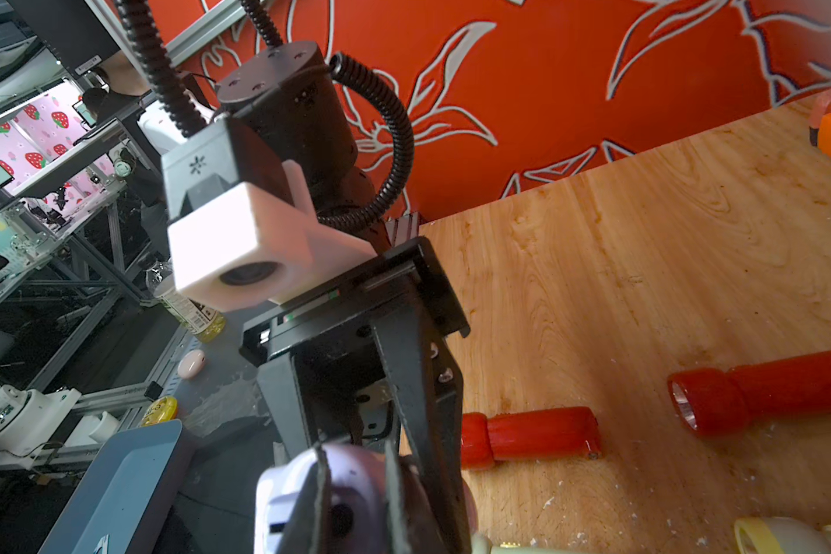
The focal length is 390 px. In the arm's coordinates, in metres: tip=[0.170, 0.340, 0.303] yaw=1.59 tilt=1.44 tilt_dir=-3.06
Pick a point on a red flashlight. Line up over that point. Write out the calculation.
Red flashlight: at (803, 387)
Where the gripper would land: (360, 481)
Gap right in the picture ~ 0.223 m
Gap up in the picture ~ 0.131 m
Picture right, in the arm's axes = (cos(yaw), sin(yaw)) = (cos(1.59), sin(1.59)) = (-0.019, 1.000)
Picture up, in the arm's axes = (-sin(yaw), cos(yaw)) = (-1.000, -0.019)
Move = gap right * picture right + gap up * picture up = 0.223 * (-0.019, 1.000) + 0.131 * (-1.000, -0.019) = (-0.135, 0.221) m
Target = tip + move = (0.170, 0.340) + (-0.135, 0.221) = (0.035, 0.561) m
Distance to move = sqrt((-0.135)**2 + 0.221**2) = 0.259 m
Already lined up (within 0.02 m)? 0.259 >= 0.02, so no
